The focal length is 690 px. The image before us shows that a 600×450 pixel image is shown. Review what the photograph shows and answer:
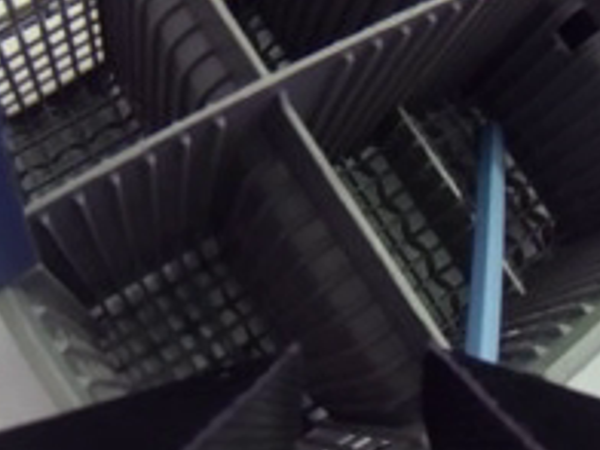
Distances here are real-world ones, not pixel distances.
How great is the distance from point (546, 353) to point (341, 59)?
0.069 m

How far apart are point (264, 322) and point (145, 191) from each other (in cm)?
9.1

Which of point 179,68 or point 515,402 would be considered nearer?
point 515,402

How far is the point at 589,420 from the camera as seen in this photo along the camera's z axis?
64 millimetres

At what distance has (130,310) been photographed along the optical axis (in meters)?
0.217

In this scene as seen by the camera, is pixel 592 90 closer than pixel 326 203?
No

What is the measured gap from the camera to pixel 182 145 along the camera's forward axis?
0.407 feet

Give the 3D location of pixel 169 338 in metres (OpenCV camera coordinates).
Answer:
(-0.042, 0.036, 0.217)

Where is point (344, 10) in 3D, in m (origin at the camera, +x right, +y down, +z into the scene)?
(0.012, -0.061, 0.190)

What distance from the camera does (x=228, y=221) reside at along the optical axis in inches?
7.43

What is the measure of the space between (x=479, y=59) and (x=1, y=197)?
159 mm

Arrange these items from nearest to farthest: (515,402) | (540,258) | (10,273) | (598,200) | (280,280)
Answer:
1. (515,402)
2. (10,273)
3. (280,280)
4. (598,200)
5. (540,258)

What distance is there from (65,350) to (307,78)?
6.7 centimetres

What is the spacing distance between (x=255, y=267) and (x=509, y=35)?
0.099m

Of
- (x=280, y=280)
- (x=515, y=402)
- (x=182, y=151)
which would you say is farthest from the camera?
(x=280, y=280)

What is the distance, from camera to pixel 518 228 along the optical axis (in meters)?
0.230

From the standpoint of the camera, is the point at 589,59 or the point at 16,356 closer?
the point at 589,59

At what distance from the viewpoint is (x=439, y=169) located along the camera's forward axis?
7.76 inches

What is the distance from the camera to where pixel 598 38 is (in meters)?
0.175

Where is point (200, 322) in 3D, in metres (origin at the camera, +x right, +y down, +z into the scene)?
(-0.032, 0.032, 0.221)

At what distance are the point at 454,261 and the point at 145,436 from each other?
0.175 meters

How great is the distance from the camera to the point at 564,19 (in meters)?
0.180

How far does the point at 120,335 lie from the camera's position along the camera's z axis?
21.5cm
